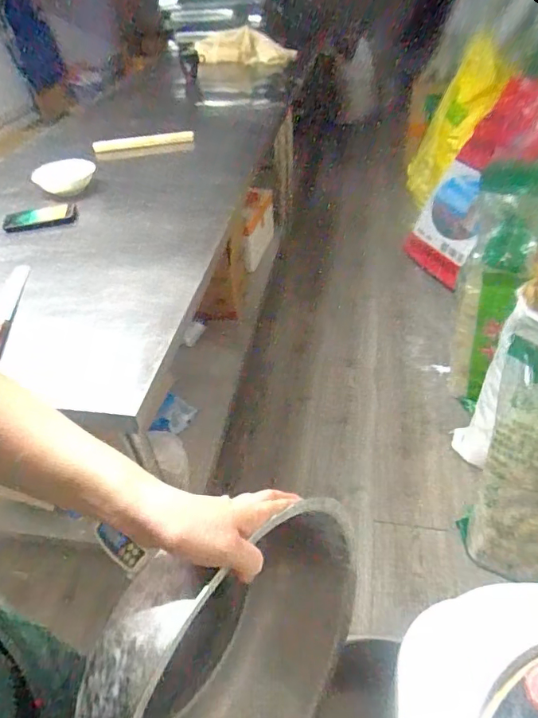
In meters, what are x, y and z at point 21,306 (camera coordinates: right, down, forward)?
(-0.425, -0.091, 0.802)

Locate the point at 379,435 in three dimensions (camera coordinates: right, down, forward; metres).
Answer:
(0.322, 0.222, 1.366)

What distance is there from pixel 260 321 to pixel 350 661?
3.439 ft

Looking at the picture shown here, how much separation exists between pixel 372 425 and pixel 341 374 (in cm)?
19.5

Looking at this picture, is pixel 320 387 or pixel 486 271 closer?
pixel 486 271

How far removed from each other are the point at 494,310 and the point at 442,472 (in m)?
0.44

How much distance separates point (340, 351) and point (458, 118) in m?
0.80

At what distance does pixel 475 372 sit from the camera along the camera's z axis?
1304 mm

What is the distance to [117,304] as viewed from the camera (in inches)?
30.67

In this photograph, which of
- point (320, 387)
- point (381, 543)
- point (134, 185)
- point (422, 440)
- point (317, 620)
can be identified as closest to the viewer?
point (317, 620)

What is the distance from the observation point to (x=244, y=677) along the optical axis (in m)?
0.52

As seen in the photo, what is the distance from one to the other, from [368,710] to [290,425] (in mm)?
788

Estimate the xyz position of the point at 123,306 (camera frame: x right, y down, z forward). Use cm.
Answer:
(-23.9, -8.6, 76.9)

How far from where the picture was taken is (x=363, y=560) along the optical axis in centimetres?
114.5

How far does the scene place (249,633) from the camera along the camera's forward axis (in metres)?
0.53

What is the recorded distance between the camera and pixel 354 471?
1.32 meters

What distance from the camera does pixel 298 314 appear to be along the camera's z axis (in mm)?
1607

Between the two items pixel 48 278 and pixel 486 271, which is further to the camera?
pixel 486 271

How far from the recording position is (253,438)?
1.41 meters

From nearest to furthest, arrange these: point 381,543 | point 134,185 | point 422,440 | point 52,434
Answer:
point 52,434 → point 134,185 → point 381,543 → point 422,440

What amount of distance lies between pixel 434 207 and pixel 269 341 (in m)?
0.83

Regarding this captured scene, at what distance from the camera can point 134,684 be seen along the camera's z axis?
321mm

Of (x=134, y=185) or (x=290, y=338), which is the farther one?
(x=290, y=338)
